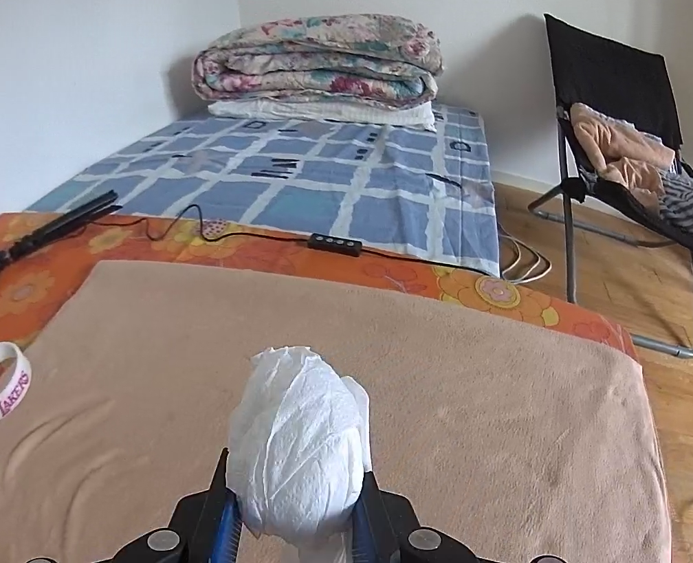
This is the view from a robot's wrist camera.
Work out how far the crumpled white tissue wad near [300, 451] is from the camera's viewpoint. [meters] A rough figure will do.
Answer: 0.09
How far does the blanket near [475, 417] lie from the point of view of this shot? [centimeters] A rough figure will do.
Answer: 33
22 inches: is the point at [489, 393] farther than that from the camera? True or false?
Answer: false
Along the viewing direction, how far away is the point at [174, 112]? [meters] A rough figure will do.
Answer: 1.24
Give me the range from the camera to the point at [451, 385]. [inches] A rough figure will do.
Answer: 14
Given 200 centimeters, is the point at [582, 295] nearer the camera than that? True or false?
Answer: true
